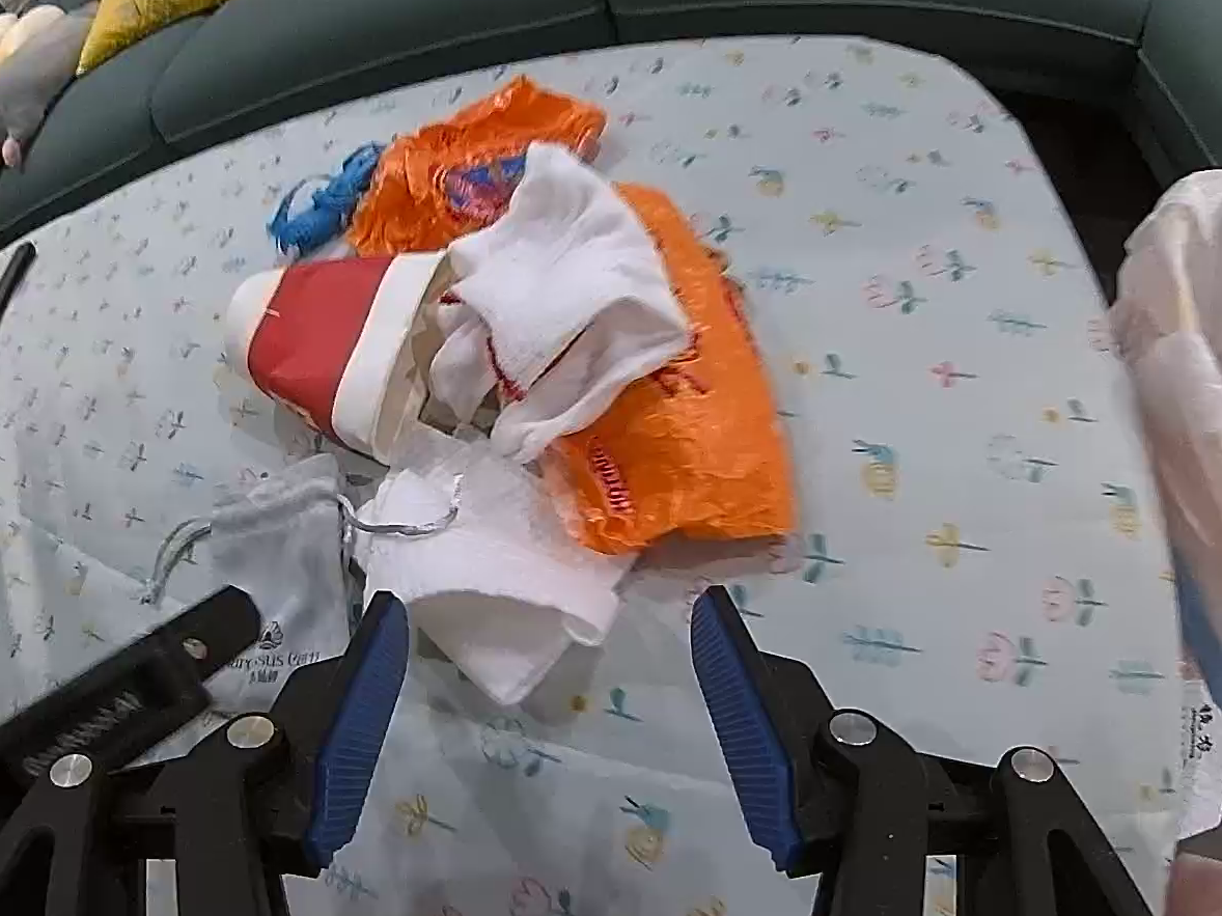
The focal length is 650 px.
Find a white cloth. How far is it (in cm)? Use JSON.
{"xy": [564, 300], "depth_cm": 18.8}
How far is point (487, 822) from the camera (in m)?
0.174
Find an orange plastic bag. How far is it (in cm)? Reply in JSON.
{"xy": [449, 178], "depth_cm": 27.7}
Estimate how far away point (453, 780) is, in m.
0.183
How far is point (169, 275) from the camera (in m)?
0.352
